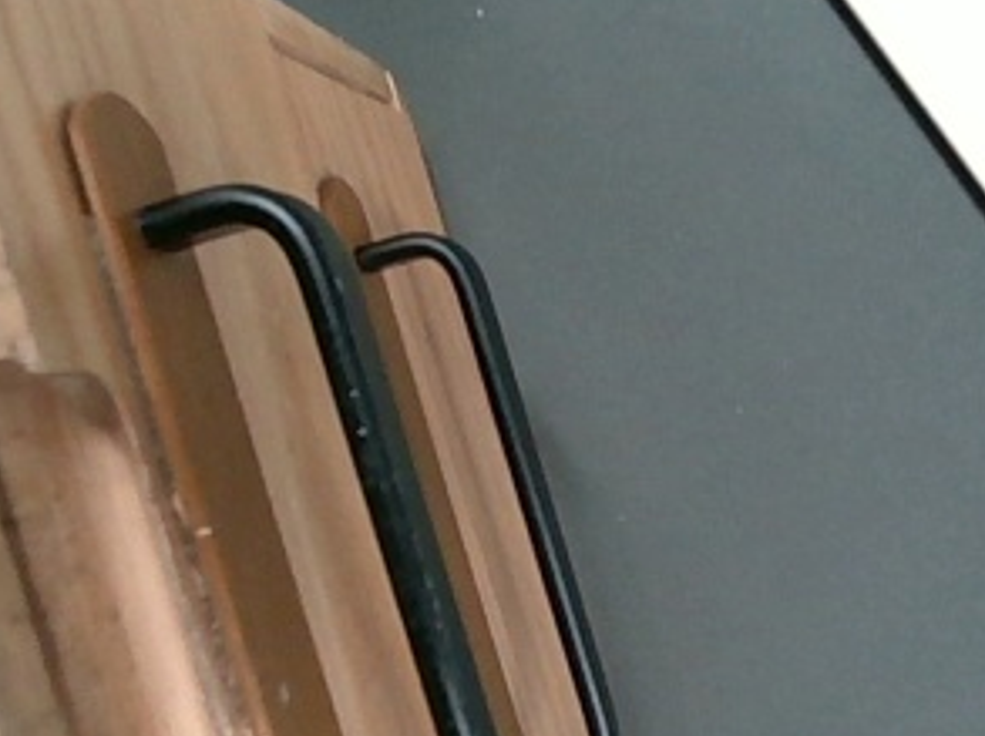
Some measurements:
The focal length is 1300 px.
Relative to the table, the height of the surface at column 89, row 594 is 305 mm.
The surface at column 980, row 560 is 0 mm above the table.
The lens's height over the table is 478 mm.
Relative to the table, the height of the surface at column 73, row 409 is 299 mm.
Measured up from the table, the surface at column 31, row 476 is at 311 mm.
